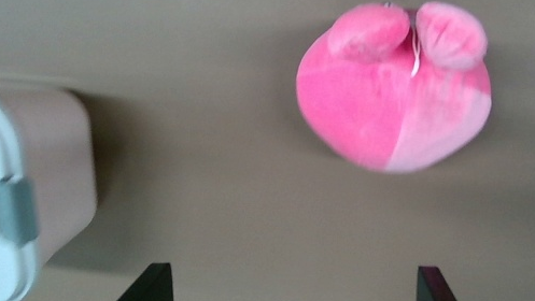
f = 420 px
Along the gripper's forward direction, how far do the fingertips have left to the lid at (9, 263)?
Approx. 23.5 centimeters.
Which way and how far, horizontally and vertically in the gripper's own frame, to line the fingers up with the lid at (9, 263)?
Shift 30.0 centimeters to the left and 10.5 centimeters down.
